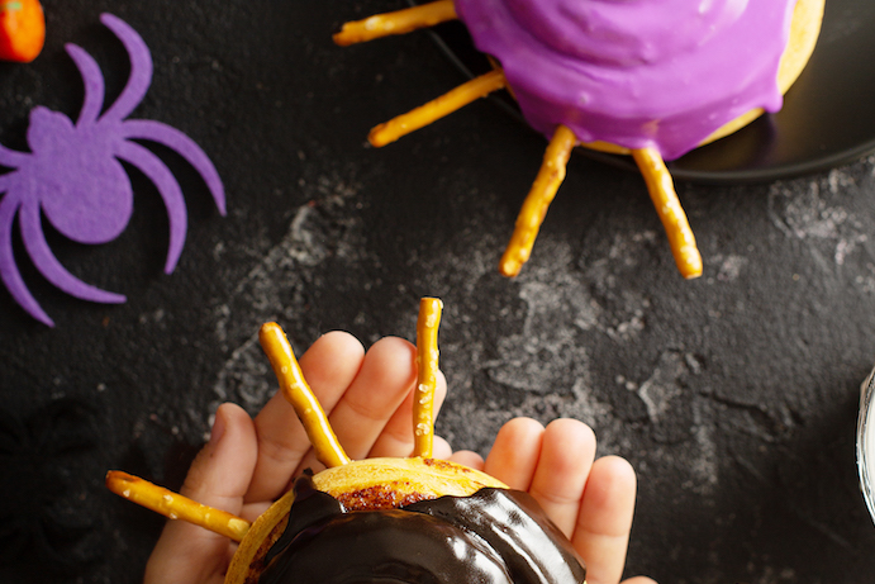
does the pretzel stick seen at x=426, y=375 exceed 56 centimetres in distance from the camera No.
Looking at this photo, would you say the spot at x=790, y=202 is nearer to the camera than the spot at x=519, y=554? No.
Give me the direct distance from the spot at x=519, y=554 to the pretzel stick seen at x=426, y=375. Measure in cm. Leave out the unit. 5.5
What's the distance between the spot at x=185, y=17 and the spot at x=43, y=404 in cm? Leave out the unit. 13.7
